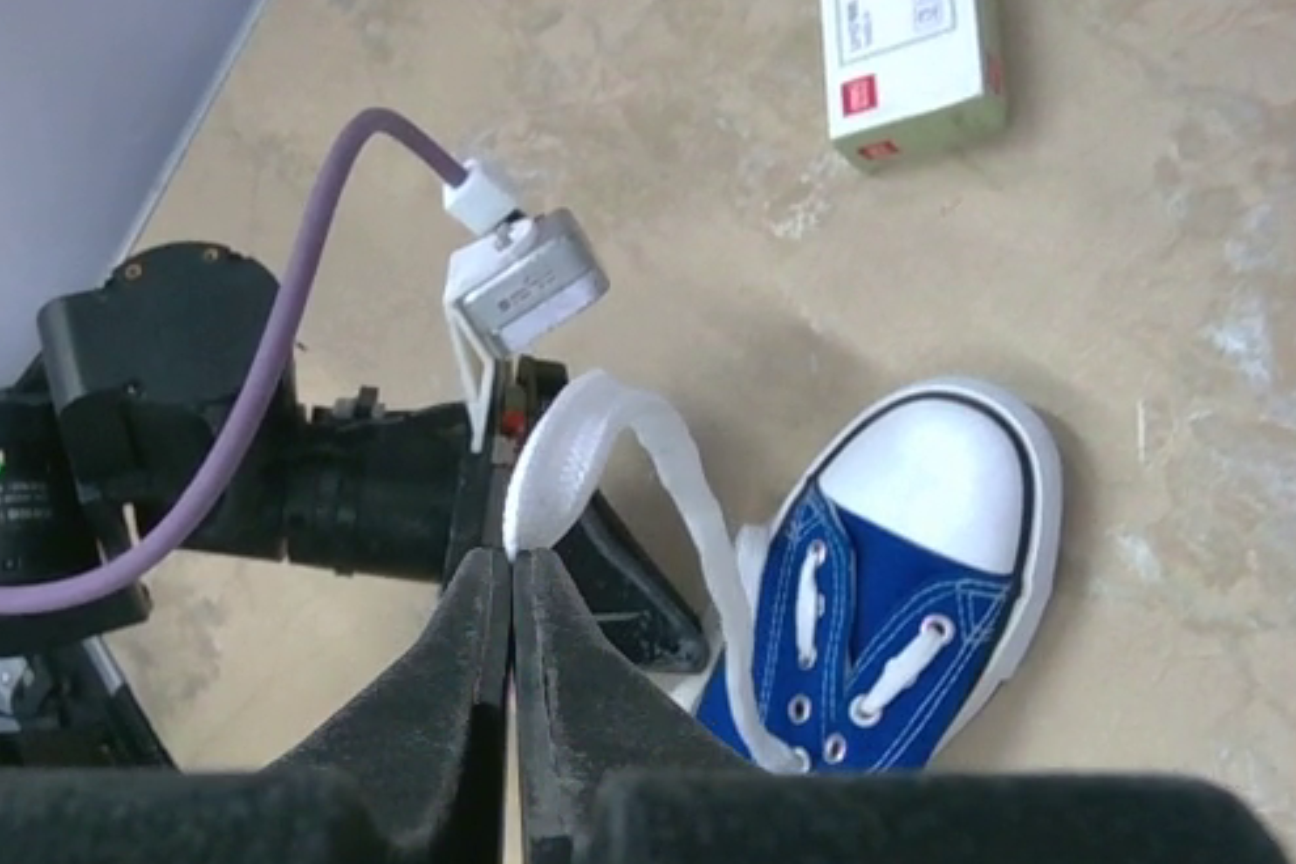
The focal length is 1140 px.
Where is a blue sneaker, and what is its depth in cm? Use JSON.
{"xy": [899, 564], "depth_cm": 35.9}
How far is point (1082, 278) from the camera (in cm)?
37.7
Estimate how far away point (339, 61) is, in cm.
62.1
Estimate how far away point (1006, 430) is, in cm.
35.0
